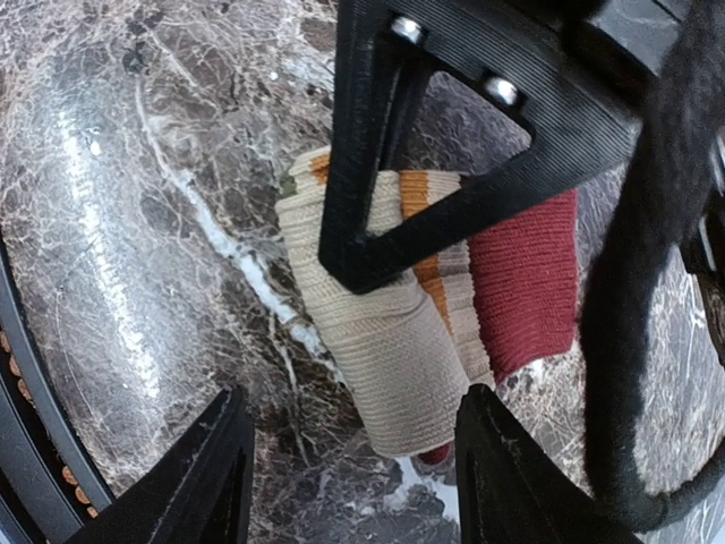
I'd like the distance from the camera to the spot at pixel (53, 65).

About 9.5 cm

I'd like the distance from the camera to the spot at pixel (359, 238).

About 9.4 cm

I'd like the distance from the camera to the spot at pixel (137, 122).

About 10.6 cm

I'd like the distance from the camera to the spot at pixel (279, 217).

About 10.9 cm

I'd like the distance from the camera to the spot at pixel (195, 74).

About 11.1 cm

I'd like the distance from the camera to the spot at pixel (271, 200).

About 11.9 cm

